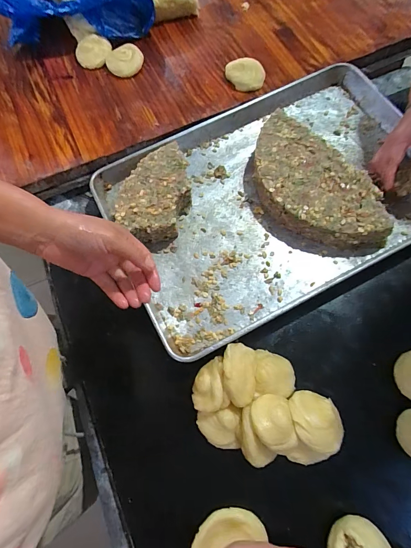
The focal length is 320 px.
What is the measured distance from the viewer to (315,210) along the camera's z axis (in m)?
0.55

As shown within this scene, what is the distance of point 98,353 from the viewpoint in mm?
539

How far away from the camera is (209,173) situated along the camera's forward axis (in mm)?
647

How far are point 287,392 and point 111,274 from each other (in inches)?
12.44

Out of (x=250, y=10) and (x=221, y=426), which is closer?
(x=221, y=426)

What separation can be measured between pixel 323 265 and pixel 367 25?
620 mm

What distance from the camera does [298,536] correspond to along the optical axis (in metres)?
0.44

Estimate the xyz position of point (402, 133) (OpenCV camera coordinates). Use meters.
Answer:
(0.336, -0.240, 0.539)

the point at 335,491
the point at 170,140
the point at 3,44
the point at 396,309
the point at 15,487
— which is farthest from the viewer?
the point at 3,44

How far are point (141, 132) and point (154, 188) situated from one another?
0.535 feet

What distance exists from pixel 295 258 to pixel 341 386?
0.750 ft

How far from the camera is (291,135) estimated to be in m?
0.60

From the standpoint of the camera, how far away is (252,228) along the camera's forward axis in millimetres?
602

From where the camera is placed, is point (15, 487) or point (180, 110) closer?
point (15, 487)

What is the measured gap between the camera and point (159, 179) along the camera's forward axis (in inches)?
22.64

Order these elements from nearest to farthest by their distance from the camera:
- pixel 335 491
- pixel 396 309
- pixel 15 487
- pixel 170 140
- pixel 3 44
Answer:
pixel 15 487 → pixel 335 491 → pixel 396 309 → pixel 170 140 → pixel 3 44

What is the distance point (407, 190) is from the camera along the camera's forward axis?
1.861 ft

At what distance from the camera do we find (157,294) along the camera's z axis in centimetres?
55.4

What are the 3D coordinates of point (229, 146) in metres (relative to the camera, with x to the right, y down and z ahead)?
(0.051, -0.270, 0.673)

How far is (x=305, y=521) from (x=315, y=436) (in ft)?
0.42

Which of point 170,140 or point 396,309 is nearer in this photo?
point 396,309

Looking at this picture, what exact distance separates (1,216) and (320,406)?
46.9cm

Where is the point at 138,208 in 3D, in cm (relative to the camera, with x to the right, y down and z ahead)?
(-11.7, -11.4, 55.4)
